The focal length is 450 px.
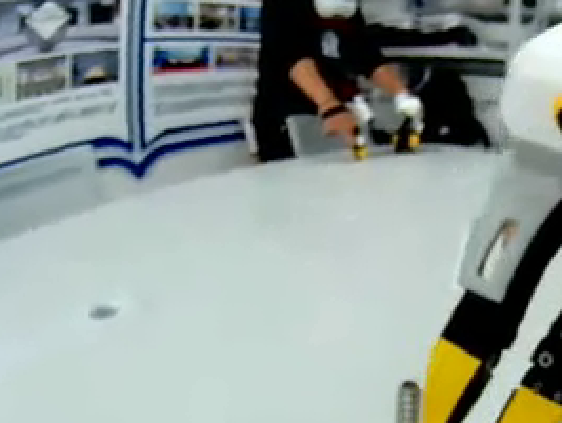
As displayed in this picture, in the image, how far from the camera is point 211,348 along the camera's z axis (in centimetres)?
40.3

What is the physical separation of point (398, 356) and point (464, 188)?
2.437 feet

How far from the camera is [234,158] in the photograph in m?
2.723

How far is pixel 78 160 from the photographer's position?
3.403ft

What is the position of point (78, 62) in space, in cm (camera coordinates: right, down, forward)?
(-102.2, -75.0, 194.8)

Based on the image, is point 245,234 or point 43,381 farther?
point 245,234

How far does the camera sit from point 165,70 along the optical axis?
229.8cm

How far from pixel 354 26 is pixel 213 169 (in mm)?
1294

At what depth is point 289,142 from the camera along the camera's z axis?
161.7cm

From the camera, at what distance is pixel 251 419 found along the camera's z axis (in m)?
0.303

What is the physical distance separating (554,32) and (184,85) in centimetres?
246.1

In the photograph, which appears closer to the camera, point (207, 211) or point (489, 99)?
point (207, 211)

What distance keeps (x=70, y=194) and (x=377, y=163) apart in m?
0.905

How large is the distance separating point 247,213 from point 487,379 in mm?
719

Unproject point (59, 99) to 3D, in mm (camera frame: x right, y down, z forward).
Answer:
(-1090, -567, 1927)

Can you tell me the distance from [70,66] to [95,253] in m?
1.621

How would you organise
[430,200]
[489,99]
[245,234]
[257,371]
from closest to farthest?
[257,371]
[245,234]
[430,200]
[489,99]

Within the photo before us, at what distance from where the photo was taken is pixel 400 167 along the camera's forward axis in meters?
1.292

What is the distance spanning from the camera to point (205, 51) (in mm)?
2433

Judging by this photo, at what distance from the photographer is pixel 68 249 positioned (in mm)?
752

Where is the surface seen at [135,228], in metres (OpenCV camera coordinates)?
(-0.281, 0.021, 0.827)

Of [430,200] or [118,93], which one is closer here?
[430,200]

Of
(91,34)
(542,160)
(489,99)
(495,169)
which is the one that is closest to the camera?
(542,160)
